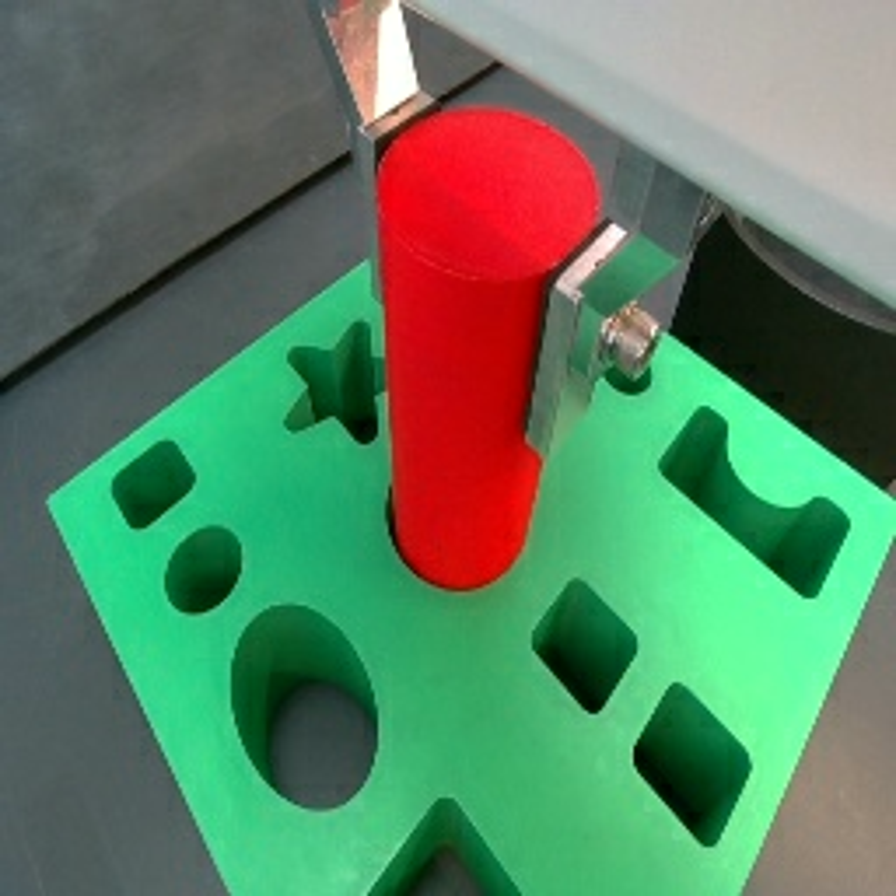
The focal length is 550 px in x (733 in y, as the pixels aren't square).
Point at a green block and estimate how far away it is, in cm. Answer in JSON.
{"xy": [631, 708], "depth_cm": 16.6}
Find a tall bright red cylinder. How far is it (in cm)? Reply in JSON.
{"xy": [481, 211], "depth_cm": 11.7}
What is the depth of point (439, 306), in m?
0.11
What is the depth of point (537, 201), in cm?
11.9
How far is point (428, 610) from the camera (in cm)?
18.2
